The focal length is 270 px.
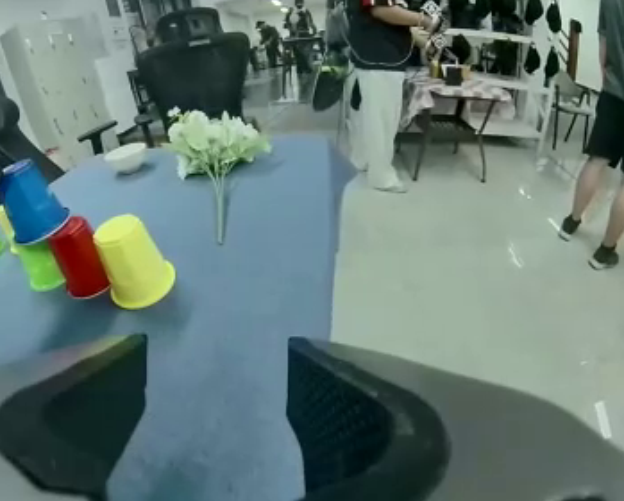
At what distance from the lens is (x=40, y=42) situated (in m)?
1.229

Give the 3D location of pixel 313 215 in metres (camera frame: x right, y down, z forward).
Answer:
(0.003, -0.045, 0.362)

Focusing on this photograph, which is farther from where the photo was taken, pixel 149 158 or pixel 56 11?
pixel 56 11

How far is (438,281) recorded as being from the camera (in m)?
1.276

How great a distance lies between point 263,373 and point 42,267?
291 mm

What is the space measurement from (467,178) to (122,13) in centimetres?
505.2

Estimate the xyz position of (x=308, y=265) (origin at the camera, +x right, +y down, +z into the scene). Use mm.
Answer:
(-3, 16, 292)

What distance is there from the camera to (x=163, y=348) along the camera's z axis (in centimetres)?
20.7

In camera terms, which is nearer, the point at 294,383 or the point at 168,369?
the point at 294,383

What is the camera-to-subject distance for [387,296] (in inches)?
48.04

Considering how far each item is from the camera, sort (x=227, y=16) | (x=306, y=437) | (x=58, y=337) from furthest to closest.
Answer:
1. (x=227, y=16)
2. (x=58, y=337)
3. (x=306, y=437)

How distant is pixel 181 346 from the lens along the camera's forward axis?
0.692 ft

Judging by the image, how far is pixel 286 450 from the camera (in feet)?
0.533

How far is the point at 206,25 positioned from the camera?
79.5cm

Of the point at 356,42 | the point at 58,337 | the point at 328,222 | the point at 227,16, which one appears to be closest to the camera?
the point at 58,337

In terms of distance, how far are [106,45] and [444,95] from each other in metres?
4.199

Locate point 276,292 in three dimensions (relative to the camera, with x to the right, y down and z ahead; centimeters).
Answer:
(-3.3, 4.1, 26.3)

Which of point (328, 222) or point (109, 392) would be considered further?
point (328, 222)

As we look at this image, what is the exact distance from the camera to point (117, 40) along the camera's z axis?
2557 mm

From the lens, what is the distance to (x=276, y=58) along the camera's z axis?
3.791 meters

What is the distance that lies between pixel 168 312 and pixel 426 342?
1.042 metres

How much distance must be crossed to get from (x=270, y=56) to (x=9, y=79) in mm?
3785

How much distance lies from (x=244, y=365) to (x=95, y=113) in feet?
11.542
